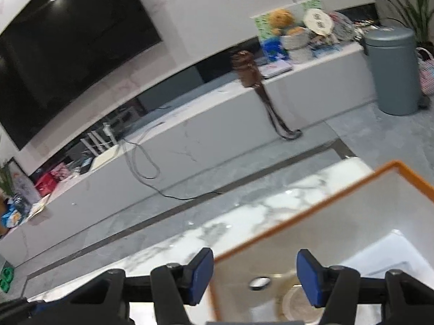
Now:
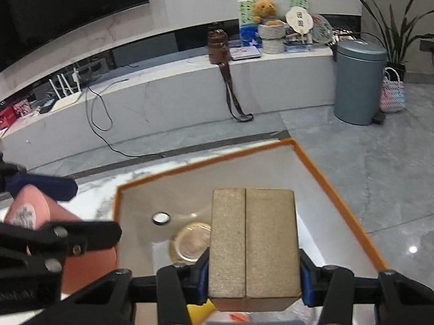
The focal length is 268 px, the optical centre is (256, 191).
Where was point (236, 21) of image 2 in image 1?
[255, 38]
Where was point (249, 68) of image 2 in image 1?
[284, 82]
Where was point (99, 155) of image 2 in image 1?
[152, 204]
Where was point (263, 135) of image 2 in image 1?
[317, 148]
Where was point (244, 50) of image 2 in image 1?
[274, 66]
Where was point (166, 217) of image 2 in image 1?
[265, 280]
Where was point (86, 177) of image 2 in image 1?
[143, 230]
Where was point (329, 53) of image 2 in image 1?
[358, 48]
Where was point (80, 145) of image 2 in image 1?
[130, 198]
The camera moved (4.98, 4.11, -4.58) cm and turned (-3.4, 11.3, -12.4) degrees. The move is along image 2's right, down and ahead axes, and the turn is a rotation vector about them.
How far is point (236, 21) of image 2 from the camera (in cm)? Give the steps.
In image 1: (255, 38)
Lens distortion: too large to triangulate
Estimated depth ≈ 123.3 cm
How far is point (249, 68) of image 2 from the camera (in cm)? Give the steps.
In image 1: (284, 82)
Lens distortion: too large to triangulate
Estimated depth ≈ 119.3 cm
